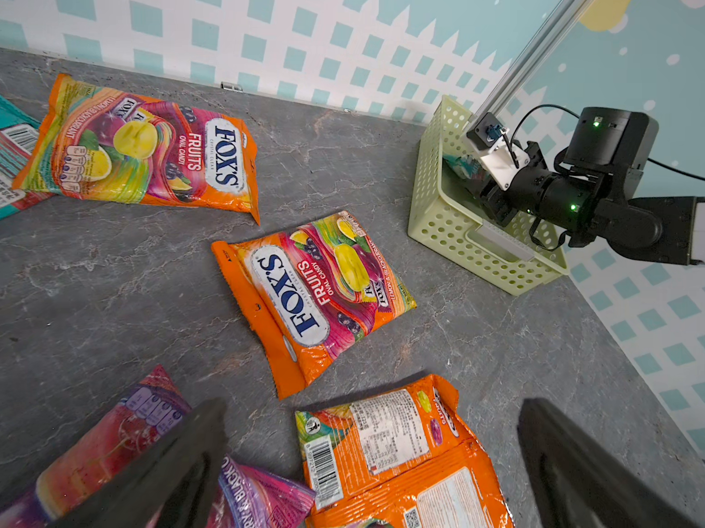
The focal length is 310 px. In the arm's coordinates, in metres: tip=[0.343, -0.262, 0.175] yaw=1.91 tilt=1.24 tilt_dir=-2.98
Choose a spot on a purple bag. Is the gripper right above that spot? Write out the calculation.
Purple bag: at (107, 445)
Going straight down, the gripper lands at: (268, 478)
Error right in the picture ≈ -0.087 m
Error up in the picture ≈ 0.008 m
Picture right, in the arm's axes = (cos(yaw), sin(yaw)) = (cos(1.91), sin(1.91)) = (-0.333, 0.943)
Picture up, in the arm's axes = (-sin(yaw), cos(yaw)) = (-0.943, -0.333)
Move = error right * picture right + error up * picture up = -0.087 * (-0.333, 0.943) + 0.008 * (-0.943, -0.333) = (0.021, -0.085) m
Target = tip + move = (0.343, -0.262) + (0.021, -0.085) = (0.364, -0.347) m
Distance to move = sqrt(0.021^2 + (-0.085)^2) = 0.088 m
Lined up (within 0.02 m)? 0.088 >= 0.02, so no
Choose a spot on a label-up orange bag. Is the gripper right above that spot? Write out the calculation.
Label-up orange bag: at (401, 455)
Going straight down, the gripper lands at: (268, 478)
Error right in the picture ≈ 0.099 m
Error up in the picture ≈ 0.018 m
Picture right, in the arm's axes = (cos(yaw), sin(yaw)) = (cos(1.91), sin(1.91)) = (-0.333, 0.943)
Picture up, in the arm's axes = (-sin(yaw), cos(yaw)) = (-0.943, -0.333)
Move = error right * picture right + error up * picture up = 0.099 * (-0.333, 0.943) + 0.018 * (-0.943, -0.333) = (-0.050, 0.087) m
Target = tip + move = (0.343, -0.262) + (-0.050, 0.087) = (0.293, -0.175) m
Distance to move = sqrt((-0.050)^2 + 0.087^2) = 0.100 m
Lined up (within 0.02 m)? 0.100 >= 0.02, so no
